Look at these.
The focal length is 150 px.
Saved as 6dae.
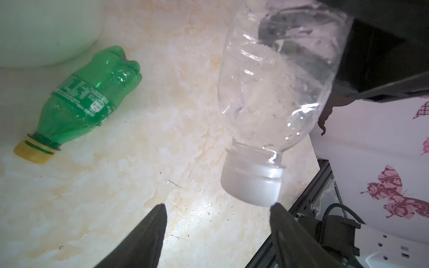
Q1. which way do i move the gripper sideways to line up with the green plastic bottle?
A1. left

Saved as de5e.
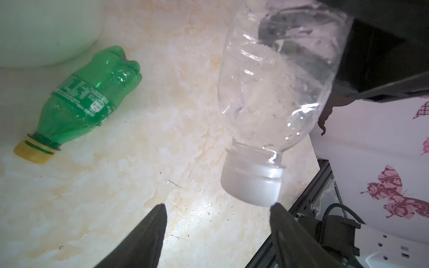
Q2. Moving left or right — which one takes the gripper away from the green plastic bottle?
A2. right

